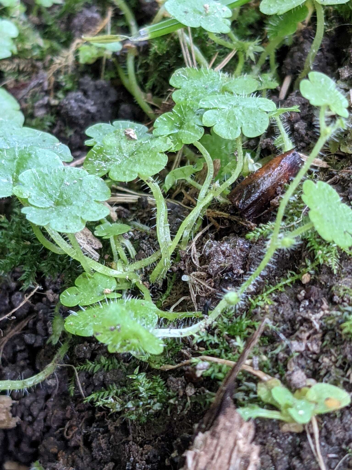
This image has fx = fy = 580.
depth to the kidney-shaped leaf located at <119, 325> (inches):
3.4
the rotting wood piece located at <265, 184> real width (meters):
0.006
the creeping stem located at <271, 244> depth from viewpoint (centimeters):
8.9
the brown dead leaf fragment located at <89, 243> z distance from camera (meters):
0.112
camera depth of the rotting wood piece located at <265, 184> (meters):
0.106
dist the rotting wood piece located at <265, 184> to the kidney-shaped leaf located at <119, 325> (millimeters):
39
